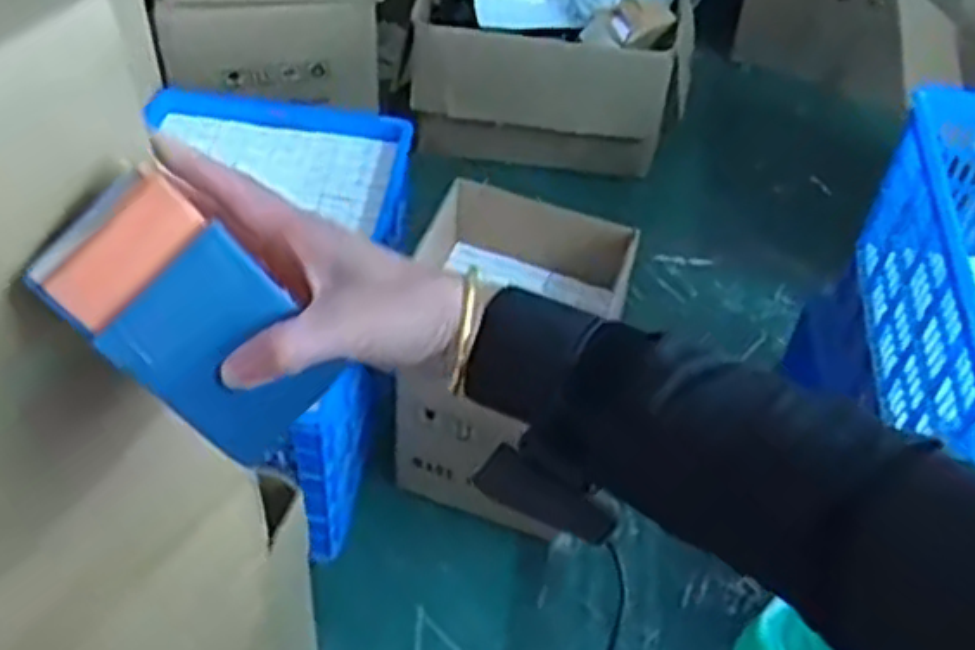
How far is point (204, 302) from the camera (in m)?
0.451
